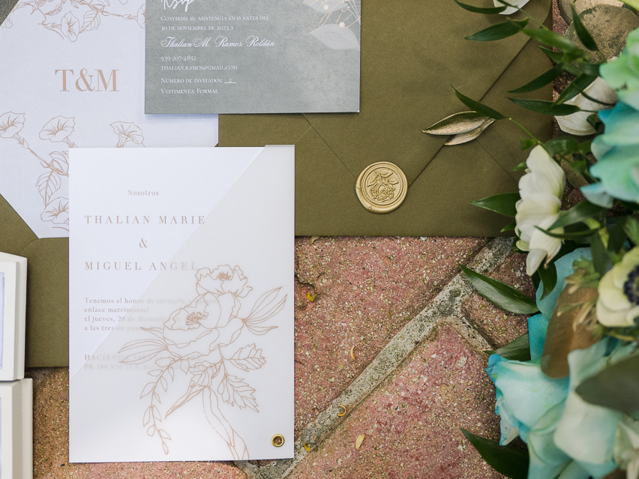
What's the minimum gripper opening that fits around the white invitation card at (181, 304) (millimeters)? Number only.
129
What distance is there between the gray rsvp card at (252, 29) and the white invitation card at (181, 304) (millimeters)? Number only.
163
